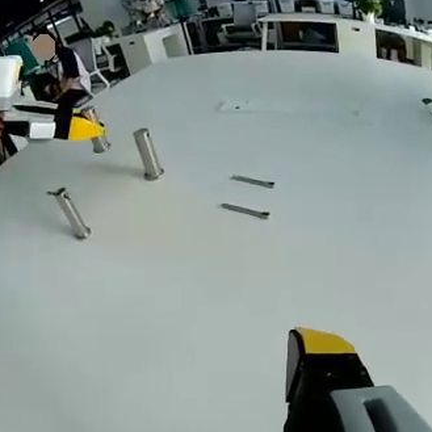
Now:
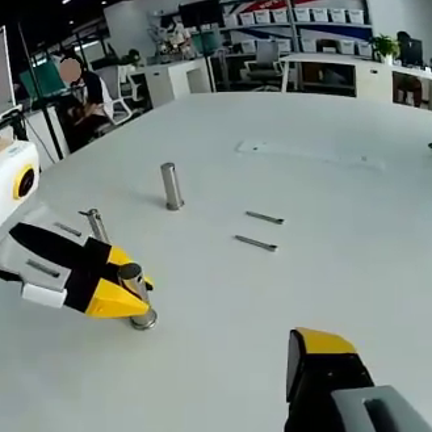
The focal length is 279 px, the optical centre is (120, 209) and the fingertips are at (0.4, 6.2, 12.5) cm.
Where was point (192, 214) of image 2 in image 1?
[173, 182]
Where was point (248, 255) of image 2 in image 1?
[236, 224]
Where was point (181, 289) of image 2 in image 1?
[165, 268]
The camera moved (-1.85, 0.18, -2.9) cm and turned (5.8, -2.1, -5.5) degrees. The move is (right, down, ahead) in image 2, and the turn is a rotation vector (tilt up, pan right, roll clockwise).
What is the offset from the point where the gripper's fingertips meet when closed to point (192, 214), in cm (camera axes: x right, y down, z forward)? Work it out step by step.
Match in image 1: (173, 182)
Lens distortion: small
With the camera's turn undone = (173, 182) rotated by (-5.8, 2.1, 5.5) degrees = (184, 216)
Shift in x = 184 - 192 = -8 px, too small to triangulate
Depth by eye ≈ 36.8 cm
Right of the camera ≈ 9.8 cm
Down from the camera ≈ 0.6 cm
From the fingertips = (right, down, depth) - fingertips = (9.8, 0.6, 36.8) - (0.4, 6.2, 12.5) = (9.4, -5.6, 24.3) cm
Between the fingers? no
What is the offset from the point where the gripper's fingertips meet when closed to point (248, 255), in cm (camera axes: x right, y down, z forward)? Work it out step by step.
Match in image 1: (236, 224)
Lens distortion: too large to triangulate
Depth by eye ≈ 27.4 cm
Right of the camera ≈ 13.7 cm
Down from the camera ≈ 4.9 cm
From the fingertips = (right, down, depth) - fingertips = (13.7, 4.9, 27.4) - (0.4, 6.2, 12.5) = (13.3, -1.3, 14.9) cm
Between the fingers? no
